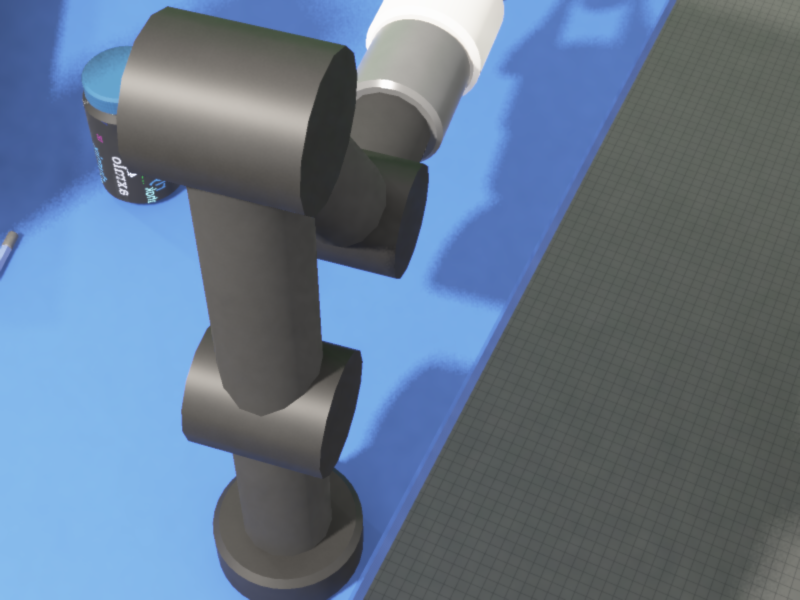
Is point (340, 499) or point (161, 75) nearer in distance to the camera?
point (161, 75)

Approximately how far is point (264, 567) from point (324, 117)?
341mm

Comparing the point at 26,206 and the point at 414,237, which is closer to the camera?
the point at 414,237

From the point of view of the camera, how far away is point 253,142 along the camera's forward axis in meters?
0.474

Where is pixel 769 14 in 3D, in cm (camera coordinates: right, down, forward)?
(62.4, -48.3, 221.6)

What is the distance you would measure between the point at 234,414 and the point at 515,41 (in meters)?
0.543

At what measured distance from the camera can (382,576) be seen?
1572mm

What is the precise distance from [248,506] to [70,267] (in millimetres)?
286

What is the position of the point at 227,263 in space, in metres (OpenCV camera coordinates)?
(-0.071, -0.015, 0.543)

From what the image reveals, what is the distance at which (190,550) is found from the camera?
0.789 m

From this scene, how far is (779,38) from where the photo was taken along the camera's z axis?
2.179m

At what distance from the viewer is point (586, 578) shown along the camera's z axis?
157.4 centimetres

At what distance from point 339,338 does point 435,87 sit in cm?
20.1

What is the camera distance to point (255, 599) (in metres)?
0.760

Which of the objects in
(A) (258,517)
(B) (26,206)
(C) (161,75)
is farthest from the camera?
(B) (26,206)

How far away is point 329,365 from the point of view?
637 millimetres

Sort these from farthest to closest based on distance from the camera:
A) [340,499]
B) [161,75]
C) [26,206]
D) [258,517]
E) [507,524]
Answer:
[507,524], [26,206], [340,499], [258,517], [161,75]

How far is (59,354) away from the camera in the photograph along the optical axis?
2.873 ft

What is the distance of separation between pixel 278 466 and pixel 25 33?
569 mm

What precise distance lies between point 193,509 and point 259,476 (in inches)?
5.55

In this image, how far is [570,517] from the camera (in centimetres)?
162.4

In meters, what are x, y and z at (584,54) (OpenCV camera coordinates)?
(0.150, -0.200, 1.066)
